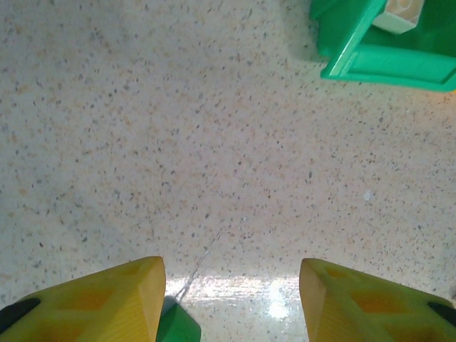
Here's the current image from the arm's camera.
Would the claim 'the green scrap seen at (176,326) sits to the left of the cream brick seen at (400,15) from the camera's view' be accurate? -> yes
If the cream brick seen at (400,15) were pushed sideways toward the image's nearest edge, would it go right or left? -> right
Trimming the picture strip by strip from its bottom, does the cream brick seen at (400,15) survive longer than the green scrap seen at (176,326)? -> yes
